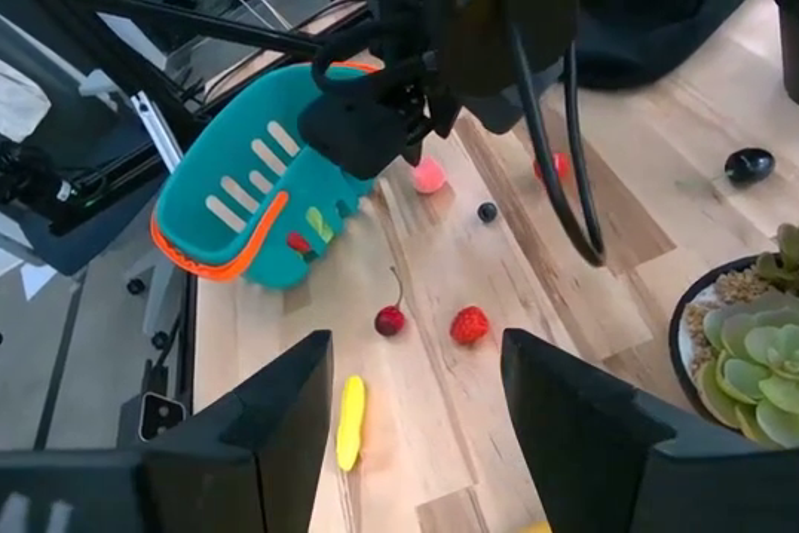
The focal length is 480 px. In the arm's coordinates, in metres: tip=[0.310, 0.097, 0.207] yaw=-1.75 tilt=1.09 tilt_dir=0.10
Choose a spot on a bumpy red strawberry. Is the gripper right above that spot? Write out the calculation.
Bumpy red strawberry: at (468, 325)
Where the gripper would land: (580, 517)
Gap right in the image ≈ -0.043 m
Gap up in the image ≈ 0.121 m
Image right, in the arm's axes = (cos(yaw), sin(yaw)) = (cos(-1.75), sin(-1.75)) = (-0.178, -0.984)
Image up, in the arm's axes = (-sin(yaw), cos(yaw)) = (0.984, -0.178)
Move = gap right * image right + gap up * image up = -0.043 * (-0.178, -0.984) + 0.121 * (0.984, -0.178) = (0.127, 0.021) m
Goal = tip + move = (0.310, 0.097) + (0.127, 0.021) = (0.437, 0.118) m
Length of the move = sqrt(0.127^2 + 0.021^2) = 0.129 m
Lined up (within 0.02 m)? 0.129 >= 0.02, so no
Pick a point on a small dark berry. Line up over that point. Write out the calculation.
Small dark berry: at (489, 208)
Where the gripper would land: (580, 517)
Gap right in the image ≈ -0.015 m
Gap up in the image ≈ 0.226 m
Image right, in the arm's axes = (cos(yaw), sin(yaw)) = (cos(-1.75), sin(-1.75)) = (-0.178, -0.984)
Image up, in the arm's axes = (-sin(yaw), cos(yaw)) = (0.984, -0.178)
Move = gap right * image right + gap up * image up = -0.015 * (-0.178, -0.984) + 0.226 * (0.984, -0.178) = (0.225, -0.025) m
Goal = tip + move = (0.310, 0.097) + (0.225, -0.025) = (0.535, 0.072) m
Length of the move = sqrt(0.225^2 + (-0.025)^2) = 0.226 m
Lined up already (within 0.02 m)? 0.226 >= 0.02, so no
